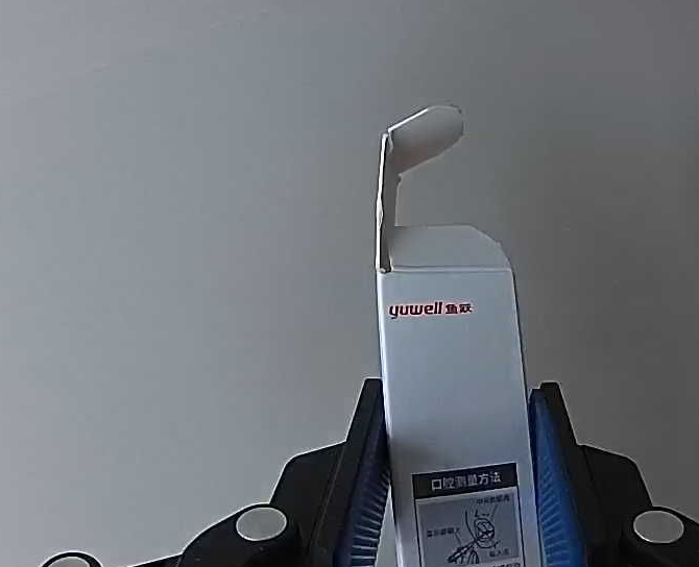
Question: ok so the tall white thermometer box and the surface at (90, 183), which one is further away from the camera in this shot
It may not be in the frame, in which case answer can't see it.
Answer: the surface at (90, 183)

